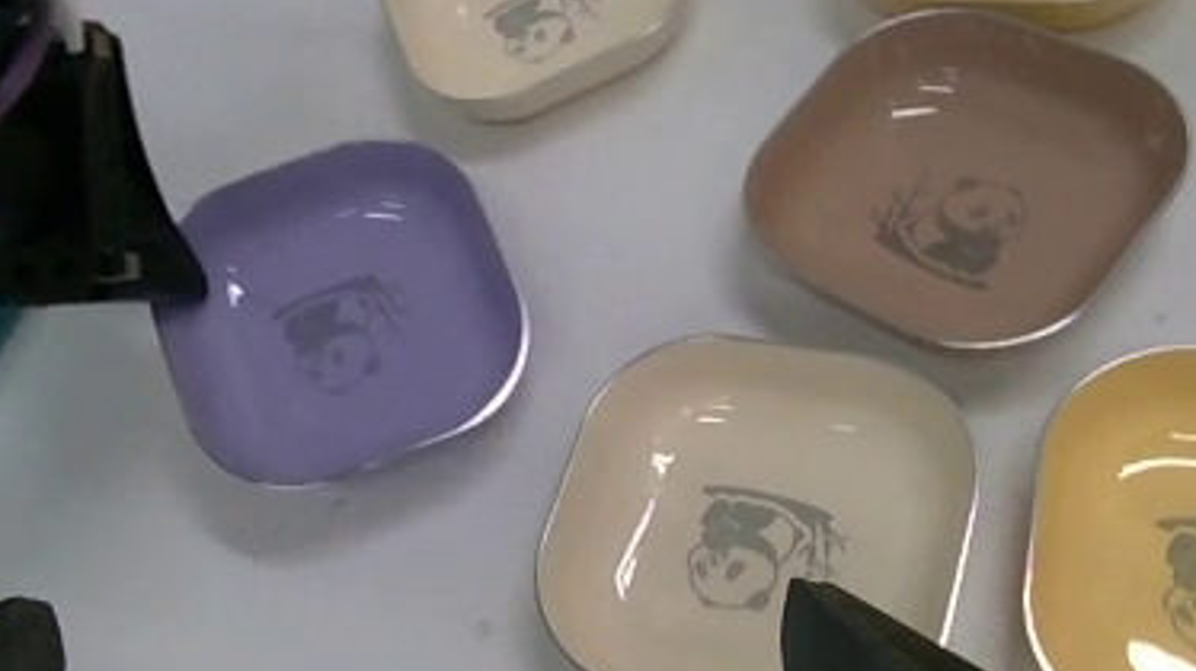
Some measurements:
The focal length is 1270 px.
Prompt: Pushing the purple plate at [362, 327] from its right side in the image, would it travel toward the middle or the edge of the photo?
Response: the edge

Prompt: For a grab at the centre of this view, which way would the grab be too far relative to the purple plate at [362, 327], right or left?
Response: right

